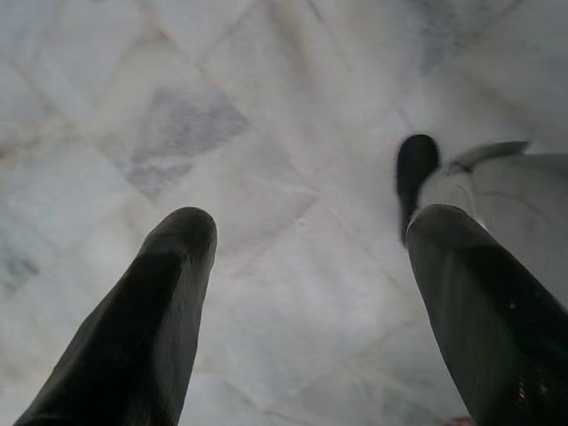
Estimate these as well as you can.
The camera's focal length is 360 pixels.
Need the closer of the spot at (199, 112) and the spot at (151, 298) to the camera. spot at (151, 298)
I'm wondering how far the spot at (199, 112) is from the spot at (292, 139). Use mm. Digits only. 167
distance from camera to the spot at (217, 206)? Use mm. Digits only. 643
